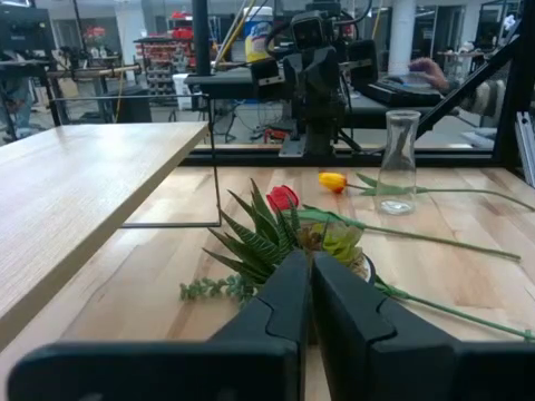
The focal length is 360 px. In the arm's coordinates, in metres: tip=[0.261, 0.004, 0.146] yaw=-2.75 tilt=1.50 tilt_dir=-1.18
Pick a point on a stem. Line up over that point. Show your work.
Stem: at (470, 246)
Where the gripper would land: below the image
Gap right in the image ≈ 0.236 m
Gap up in the image ≈ 0.308 m
Image right, in the arm's axes = (cos(yaw), sin(yaw)) = (cos(-2.75), sin(-2.75)) = (-0.924, -0.382)
Image up, in the arm's axes = (-sin(yaw), cos(yaw)) = (0.382, -0.924)
Move = gap right · image right + gap up · image up = 0.236 · (-0.924, -0.382) + 0.308 · (0.382, -0.924) = (-0.100, -0.375) m
Target = tip + move = (0.261, 0.004) + (-0.100, -0.375) = (0.161, -0.371) m
Length of the move = √((-0.100)² + (-0.375)²) = 0.388 m
Already lined up (within 0.02 m)? 0.388 ≥ 0.02, so no
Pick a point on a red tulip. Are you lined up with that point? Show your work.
Red tulip: at (278, 196)
Where the gripper would land: below the image
Gap right in the image ≈ -0.013 m
Gap up in the image ≈ 0.416 m
Image right, in the arm's axes = (cos(yaw), sin(yaw)) = (cos(-2.75), sin(-2.75)) = (-0.924, -0.382)
Image up, in the arm's axes = (-sin(yaw), cos(yaw)) = (0.382, -0.924)
Move = gap right · image right + gap up · image up = -0.013 · (-0.924, -0.382) + 0.416 · (0.382, -0.924) = (0.171, -0.379) m
Target = tip + move = (0.261, 0.004) + (0.171, -0.379) = (0.432, -0.375) m
Length of the move = √(0.171² + (-0.379)²) = 0.416 m
Lined up (within 0.02 m)? 0.416 ≥ 0.02, so no
